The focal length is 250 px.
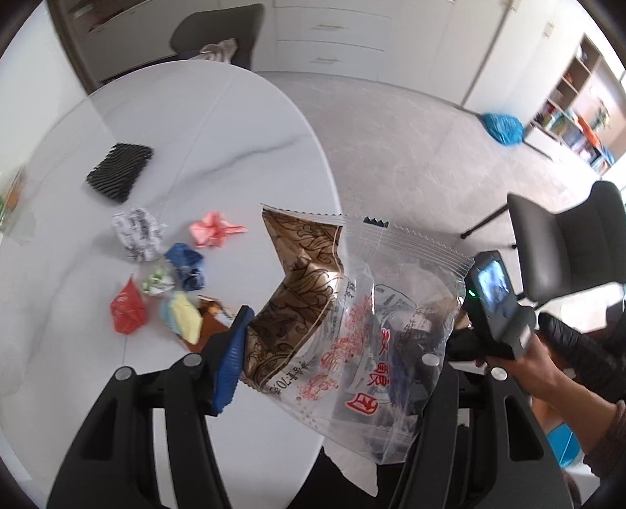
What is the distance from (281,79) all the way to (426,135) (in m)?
1.170

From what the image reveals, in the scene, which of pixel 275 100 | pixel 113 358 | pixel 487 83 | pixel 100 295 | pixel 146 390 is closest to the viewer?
pixel 146 390

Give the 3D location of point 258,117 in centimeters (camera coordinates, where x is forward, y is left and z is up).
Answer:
(33.8, 8.5, 21.4)

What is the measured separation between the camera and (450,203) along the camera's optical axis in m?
1.215

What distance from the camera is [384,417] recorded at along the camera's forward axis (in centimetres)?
6.6

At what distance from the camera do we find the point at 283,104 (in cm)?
35.2

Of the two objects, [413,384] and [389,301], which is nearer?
[413,384]

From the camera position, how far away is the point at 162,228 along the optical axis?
0.251m

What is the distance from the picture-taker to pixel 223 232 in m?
0.248

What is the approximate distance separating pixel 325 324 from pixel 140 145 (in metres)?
0.399

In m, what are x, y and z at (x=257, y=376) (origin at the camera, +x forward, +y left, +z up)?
(0.086, 0.021, -0.047)

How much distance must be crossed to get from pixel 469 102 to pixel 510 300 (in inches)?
84.84

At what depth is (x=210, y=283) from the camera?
0.244 m

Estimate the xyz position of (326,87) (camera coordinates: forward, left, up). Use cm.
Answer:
(152.8, -10.7, 124.1)

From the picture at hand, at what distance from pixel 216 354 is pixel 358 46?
1.986 metres

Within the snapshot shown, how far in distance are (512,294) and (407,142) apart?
1413 mm

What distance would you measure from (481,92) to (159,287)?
2.354m

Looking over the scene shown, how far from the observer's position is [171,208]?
10.81 inches

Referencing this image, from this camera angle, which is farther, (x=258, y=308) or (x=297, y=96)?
(x=297, y=96)

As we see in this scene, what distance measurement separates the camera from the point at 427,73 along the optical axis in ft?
4.505

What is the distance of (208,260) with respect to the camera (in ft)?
0.831

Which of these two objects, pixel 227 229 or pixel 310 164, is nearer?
pixel 227 229

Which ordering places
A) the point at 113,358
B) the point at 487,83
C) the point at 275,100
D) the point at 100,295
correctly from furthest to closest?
the point at 487,83 → the point at 275,100 → the point at 100,295 → the point at 113,358
